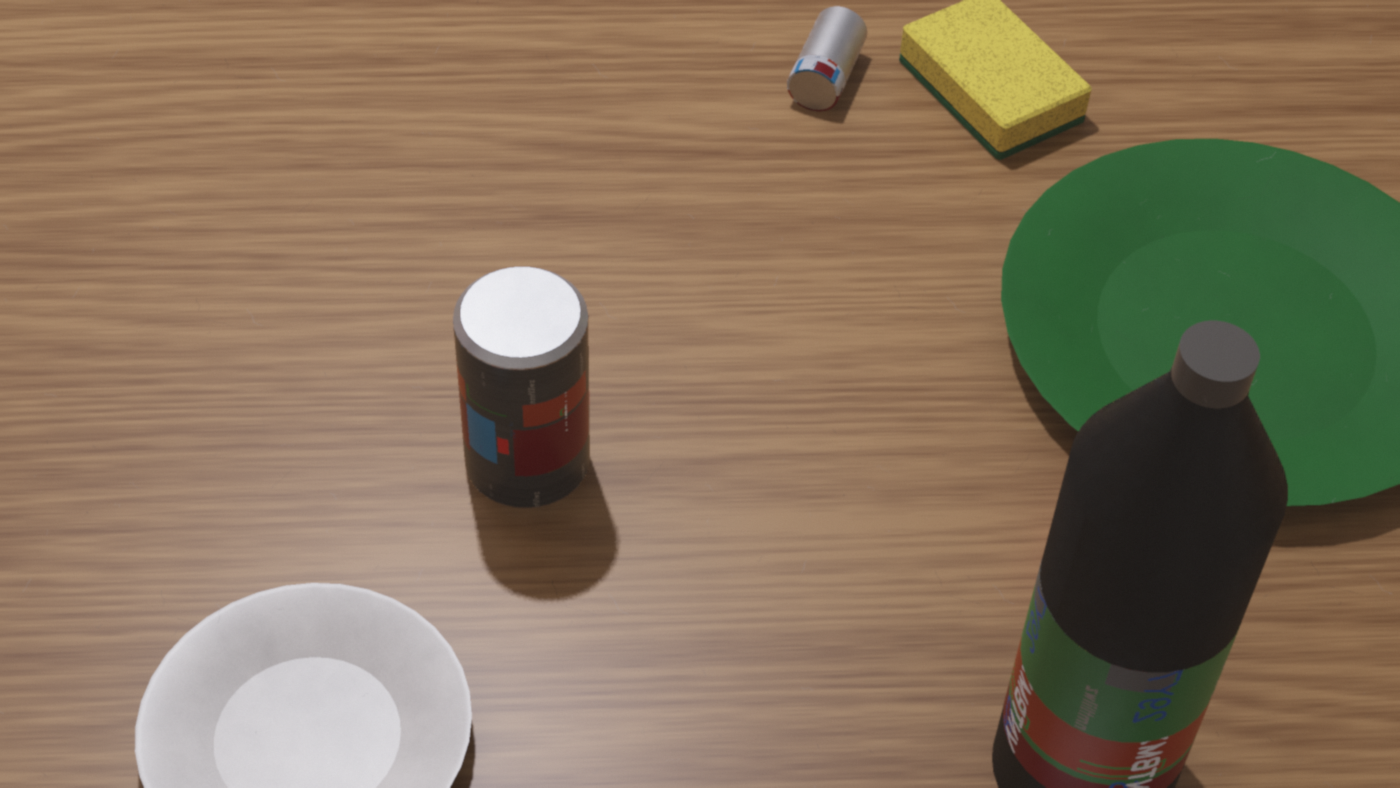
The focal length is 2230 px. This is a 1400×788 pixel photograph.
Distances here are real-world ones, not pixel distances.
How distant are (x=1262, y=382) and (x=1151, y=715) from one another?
32.9 cm

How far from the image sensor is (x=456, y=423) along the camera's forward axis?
1.196 m

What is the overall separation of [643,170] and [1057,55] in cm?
26.3

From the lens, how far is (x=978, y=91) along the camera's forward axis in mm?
1330

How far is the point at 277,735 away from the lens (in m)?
1.068

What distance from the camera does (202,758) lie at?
3.463ft

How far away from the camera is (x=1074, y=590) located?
3.006ft

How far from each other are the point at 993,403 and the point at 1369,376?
211 millimetres

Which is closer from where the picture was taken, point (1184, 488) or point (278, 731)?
point (1184, 488)

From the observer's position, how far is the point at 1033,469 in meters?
1.189

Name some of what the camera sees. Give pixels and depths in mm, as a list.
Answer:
- plate [1237, 263]: 1282 mm
- bottle [1144, 576]: 879 mm

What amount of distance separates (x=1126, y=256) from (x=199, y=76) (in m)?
0.568

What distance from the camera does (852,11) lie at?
1.367 m

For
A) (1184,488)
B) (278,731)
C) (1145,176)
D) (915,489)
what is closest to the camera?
(1184,488)

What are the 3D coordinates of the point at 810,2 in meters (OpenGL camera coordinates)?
(0.070, 0.250, -1.419)

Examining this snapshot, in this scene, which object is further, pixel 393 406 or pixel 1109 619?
pixel 393 406

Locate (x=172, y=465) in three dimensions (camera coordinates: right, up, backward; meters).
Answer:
(-0.278, -0.038, -1.172)

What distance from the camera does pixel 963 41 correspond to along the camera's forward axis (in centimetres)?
135.7
